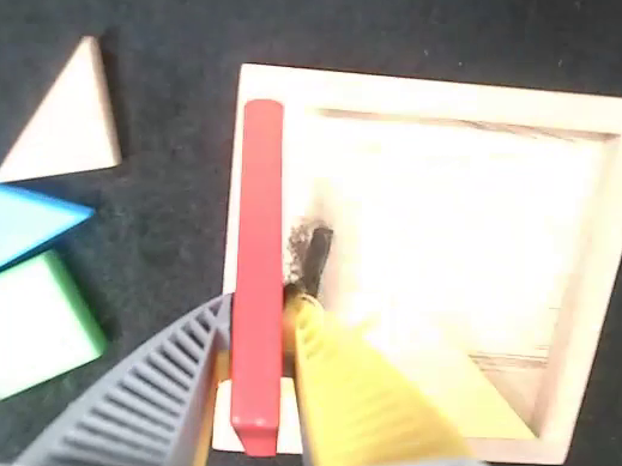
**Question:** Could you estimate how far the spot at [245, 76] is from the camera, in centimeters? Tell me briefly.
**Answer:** Maybe 14.5 centimeters.

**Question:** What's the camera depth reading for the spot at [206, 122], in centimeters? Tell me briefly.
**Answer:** 15.2 centimeters, roughly.

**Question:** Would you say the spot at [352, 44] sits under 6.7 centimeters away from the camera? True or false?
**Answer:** False.

